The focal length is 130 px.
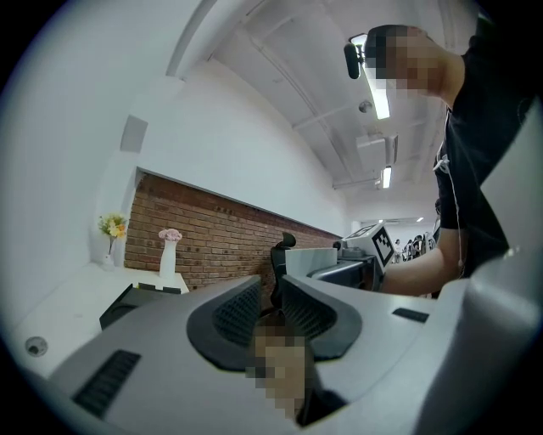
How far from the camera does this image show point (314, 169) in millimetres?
2504

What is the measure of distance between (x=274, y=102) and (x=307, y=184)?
147.7cm

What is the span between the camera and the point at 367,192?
3996 mm

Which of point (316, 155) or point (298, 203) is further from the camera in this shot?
point (316, 155)

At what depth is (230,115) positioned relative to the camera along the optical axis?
111.0cm

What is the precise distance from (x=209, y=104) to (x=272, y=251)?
163.5 cm

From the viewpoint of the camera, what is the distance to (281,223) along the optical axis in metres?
1.848

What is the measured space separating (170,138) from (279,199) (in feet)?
4.312

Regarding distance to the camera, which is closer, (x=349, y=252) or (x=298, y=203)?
(x=349, y=252)

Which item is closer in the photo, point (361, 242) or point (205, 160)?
point (361, 242)

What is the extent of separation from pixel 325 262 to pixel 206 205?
115.2 centimetres

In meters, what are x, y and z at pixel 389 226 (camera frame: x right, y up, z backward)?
(4.172, -0.350, -3.600)

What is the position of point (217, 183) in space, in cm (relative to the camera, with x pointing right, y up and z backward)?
(-46.4, 28.2, -104.1)

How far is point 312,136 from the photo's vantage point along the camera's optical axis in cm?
217.8

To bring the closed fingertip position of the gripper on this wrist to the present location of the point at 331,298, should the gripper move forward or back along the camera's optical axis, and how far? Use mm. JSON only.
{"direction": "back", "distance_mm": 56}

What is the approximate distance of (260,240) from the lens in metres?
1.545

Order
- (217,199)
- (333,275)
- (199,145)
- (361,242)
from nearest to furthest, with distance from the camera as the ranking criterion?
(333,275), (361,242), (199,145), (217,199)

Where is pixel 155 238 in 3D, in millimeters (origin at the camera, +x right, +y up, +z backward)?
(-877, -165, -770)

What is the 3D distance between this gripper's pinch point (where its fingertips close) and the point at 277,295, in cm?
136.7

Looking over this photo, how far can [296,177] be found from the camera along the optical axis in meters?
1.964

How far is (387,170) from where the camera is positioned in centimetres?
222.9

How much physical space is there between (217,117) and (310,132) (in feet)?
5.824

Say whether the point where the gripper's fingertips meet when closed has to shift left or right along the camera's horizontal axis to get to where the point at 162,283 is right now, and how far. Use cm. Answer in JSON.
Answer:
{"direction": "left", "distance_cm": 60.1}

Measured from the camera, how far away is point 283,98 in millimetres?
1504

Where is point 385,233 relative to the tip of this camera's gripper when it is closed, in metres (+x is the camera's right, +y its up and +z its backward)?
(0.183, 0.026, -0.062)

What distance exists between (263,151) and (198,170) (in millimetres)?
839

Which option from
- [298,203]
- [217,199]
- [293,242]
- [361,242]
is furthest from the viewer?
[298,203]
